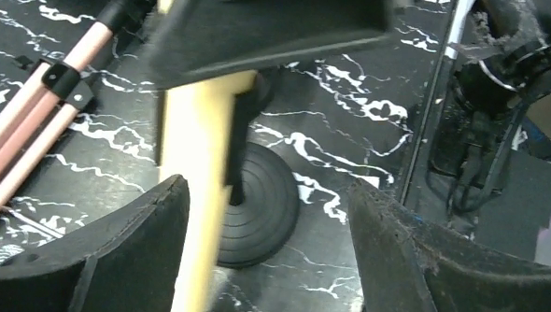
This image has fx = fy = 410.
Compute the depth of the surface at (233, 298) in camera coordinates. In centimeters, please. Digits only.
33.9
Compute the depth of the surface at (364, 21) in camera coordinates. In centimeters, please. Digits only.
12.9
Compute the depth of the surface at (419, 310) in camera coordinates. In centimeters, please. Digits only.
7.9
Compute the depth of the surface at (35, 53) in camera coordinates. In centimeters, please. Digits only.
42.0
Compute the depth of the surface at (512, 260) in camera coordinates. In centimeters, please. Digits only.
7.6
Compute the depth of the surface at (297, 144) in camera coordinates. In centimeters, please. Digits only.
38.7
